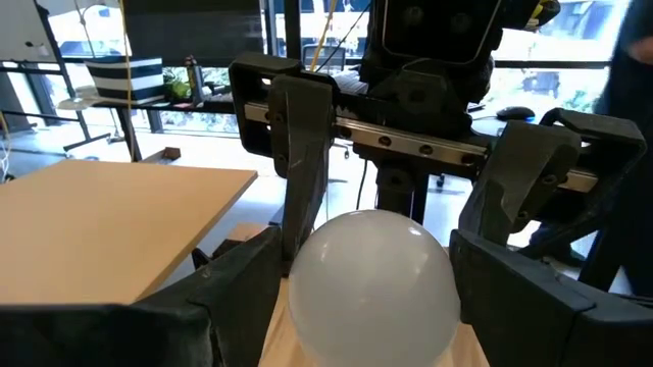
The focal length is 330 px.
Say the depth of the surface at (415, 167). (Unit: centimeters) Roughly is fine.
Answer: 16
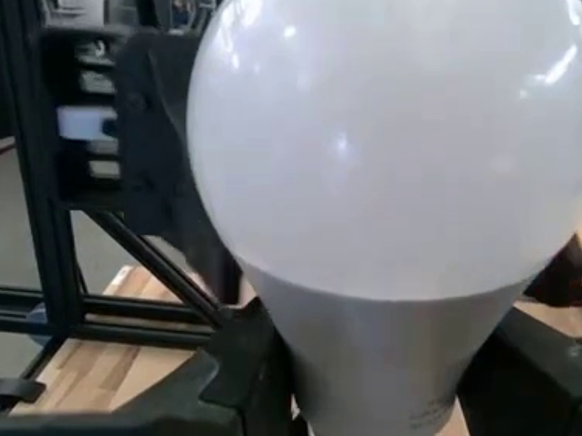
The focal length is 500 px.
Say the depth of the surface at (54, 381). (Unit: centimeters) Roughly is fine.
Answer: 58
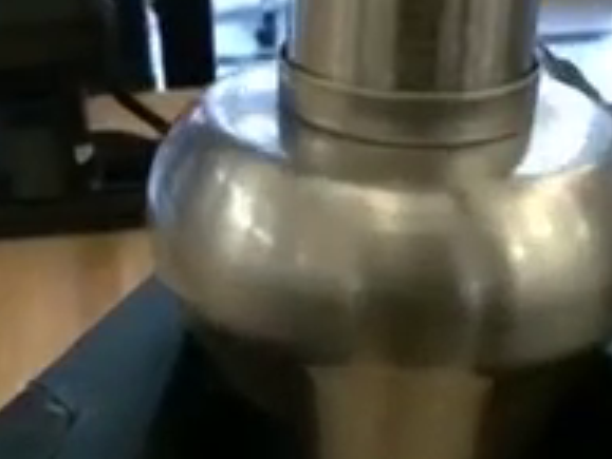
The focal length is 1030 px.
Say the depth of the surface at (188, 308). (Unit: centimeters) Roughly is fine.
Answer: 8
